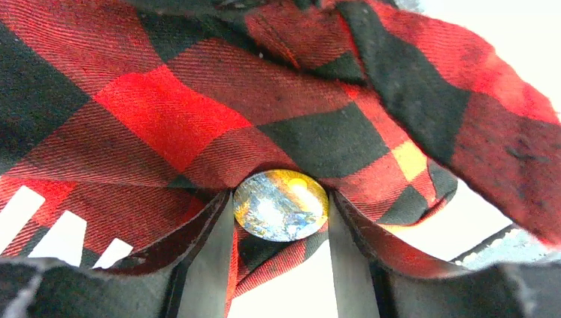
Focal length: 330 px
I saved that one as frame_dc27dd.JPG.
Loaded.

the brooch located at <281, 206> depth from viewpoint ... 5.3 in.
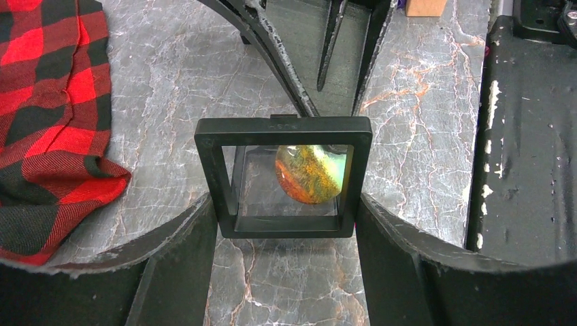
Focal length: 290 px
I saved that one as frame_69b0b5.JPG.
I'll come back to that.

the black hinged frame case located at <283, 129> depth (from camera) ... 4.4 in.
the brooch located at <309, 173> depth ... 5.9 in.
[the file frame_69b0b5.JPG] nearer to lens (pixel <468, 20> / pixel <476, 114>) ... Pixel <476, 114>.
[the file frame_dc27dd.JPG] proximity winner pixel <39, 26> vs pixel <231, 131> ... Pixel <39, 26>.
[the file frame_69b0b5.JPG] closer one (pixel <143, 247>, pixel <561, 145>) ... Pixel <143, 247>.
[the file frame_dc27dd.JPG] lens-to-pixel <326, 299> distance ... 8.4 in.
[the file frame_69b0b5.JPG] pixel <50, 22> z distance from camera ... 11.6 in.
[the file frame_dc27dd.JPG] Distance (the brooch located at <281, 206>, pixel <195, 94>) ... 2.3 in.
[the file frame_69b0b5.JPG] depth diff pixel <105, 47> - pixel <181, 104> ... 1.5 in.
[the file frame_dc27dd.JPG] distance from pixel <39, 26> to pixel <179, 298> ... 3.2 in.
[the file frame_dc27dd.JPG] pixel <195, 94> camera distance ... 4.1 in.
